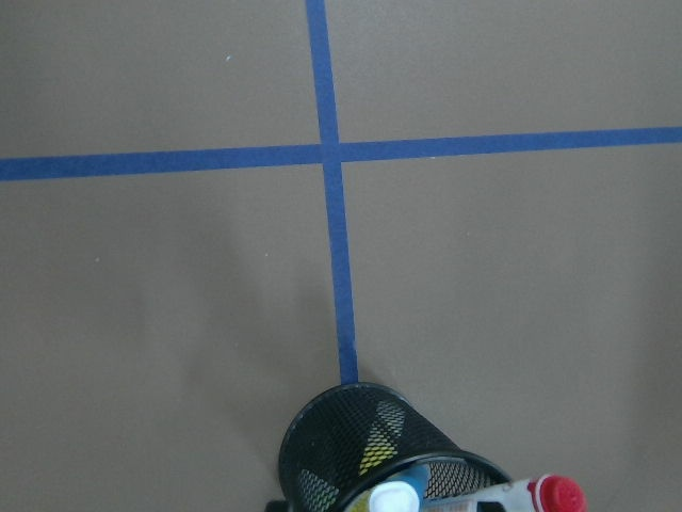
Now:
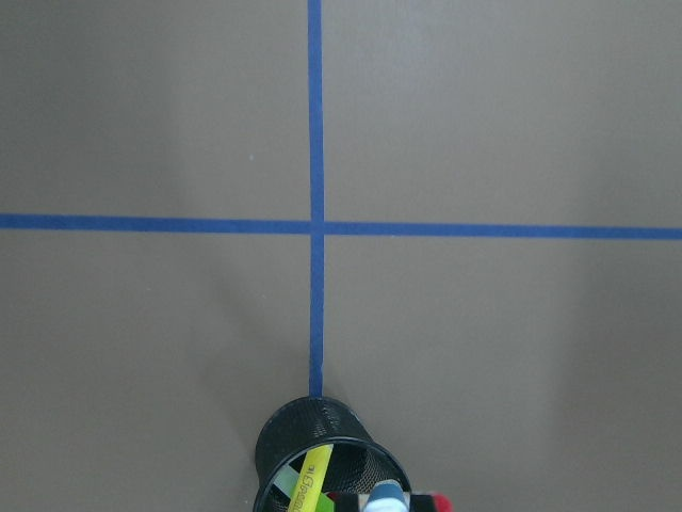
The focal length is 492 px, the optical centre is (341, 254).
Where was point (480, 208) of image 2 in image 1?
[538, 112]
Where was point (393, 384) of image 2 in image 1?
[448, 354]
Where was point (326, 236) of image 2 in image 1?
[344, 164]
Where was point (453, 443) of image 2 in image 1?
[526, 419]
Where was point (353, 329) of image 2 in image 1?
[390, 288]
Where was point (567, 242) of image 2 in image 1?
[644, 150]
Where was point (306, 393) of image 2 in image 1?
[337, 380]
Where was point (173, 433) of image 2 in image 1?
[160, 459]
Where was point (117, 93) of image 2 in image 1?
out of view
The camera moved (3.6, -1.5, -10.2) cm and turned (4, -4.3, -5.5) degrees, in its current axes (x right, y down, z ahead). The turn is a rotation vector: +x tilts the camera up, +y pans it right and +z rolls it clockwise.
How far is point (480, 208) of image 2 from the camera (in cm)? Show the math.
Match in image 1: (538, 112)
Lens distortion: small
With the camera's turn undone = (538, 112) rotated by (-4, 4.3, 5.5) degrees = (590, 166)
Parallax in x = 590 - 480 = 110 px
Pixels from centre = 590 - 341 = 249 px
Depth = (focal length × move right - pixels from centre × move ahead) / parallax = (492 × 3.6 - 249 × (-10.2)) / 110 = (1771.2 - (-2539.8)) / 110 = 4311 / 110 = 39.2 cm
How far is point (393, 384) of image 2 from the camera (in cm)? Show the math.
Match in image 1: (448, 354)
Lens distortion: small
With the camera's turn undone = (448, 354) rotated by (-4, 4.3, 5.5) degrees = (477, 405)
Parallax in x = 477 - 393 = 84 px
Pixels from centre = 477 - 341 = 136 px
Depth = (focal length × move right - pixels from centre × move ahead) / parallax = (492 × 3.6 - 136 × (-10.2)) / 84 = (1771.2 - (-1387.2)) / 84 = 3158.4 / 84 = 37.6 cm
